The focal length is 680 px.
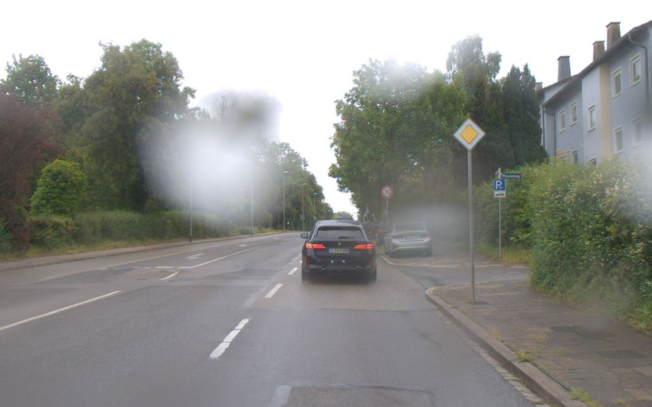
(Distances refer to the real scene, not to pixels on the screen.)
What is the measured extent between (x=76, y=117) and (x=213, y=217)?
891 inches

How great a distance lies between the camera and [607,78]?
33935 mm

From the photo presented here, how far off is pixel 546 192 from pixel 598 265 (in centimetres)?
264

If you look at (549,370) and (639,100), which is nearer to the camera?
(549,370)

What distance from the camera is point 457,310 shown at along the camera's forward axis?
1065 cm

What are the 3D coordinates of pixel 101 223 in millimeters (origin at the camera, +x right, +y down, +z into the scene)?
(-13197, 1130, 39985)

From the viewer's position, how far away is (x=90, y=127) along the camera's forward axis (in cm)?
4449

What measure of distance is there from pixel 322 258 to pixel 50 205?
2496cm

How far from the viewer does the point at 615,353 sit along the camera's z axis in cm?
716

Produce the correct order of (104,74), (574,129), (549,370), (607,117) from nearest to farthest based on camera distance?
(549,370), (607,117), (574,129), (104,74)

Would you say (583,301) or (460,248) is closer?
(583,301)

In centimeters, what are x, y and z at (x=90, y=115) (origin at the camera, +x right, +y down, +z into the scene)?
(-1631, -583, 4737)

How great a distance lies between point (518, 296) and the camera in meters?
11.8

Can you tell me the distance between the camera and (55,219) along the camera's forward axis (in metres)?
32.7

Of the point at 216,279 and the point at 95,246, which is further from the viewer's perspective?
the point at 95,246

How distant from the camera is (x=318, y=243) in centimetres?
1589

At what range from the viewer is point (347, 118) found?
33986 millimetres

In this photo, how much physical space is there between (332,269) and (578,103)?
28532mm

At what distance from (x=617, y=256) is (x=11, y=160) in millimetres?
25535

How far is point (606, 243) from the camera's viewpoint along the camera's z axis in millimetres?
10492

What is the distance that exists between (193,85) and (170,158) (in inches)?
393

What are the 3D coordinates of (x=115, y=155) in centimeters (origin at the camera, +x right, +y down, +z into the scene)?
(-1444, -315, 4666)

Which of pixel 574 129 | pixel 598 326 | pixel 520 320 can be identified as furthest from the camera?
pixel 574 129
